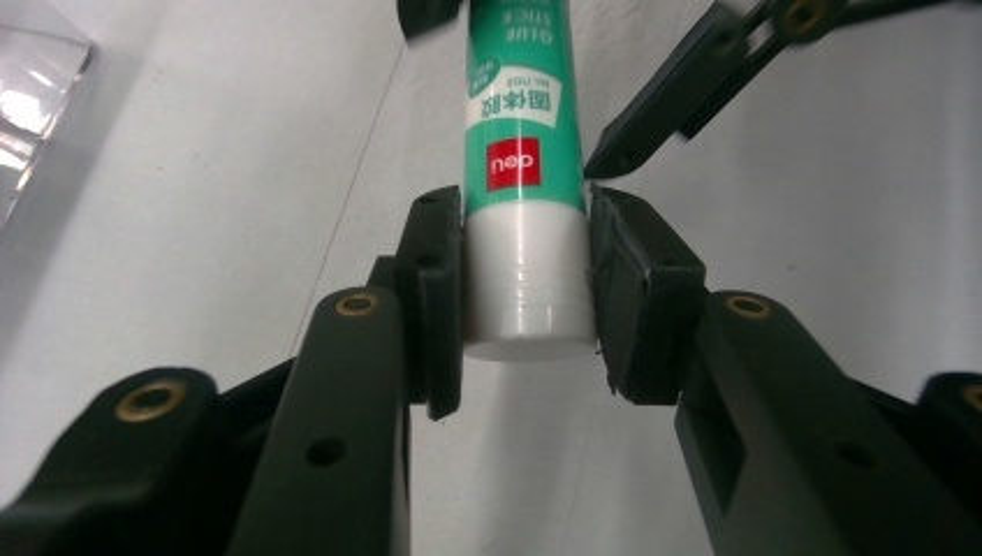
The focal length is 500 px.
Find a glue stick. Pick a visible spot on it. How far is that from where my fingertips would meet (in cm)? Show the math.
Where the fingertips would meet: at (513, 256), depth ≈ 10.8 cm
Glue stick: at (526, 244), depth ≈ 8.1 cm
Ahead = object depth - fingertip depth = 8.1 - 10.8 = -2.7 cm
Right of the fingertips ≈ 0.1 cm
Down from the fingertips ≈ -0.1 cm
Distance = √(ahead² + right² + down²) = √((-2.7)² + 0.1² + (-0.1)²) = 2.7 cm
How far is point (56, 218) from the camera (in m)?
0.173
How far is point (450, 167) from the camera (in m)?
0.167
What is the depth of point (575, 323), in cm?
8.2
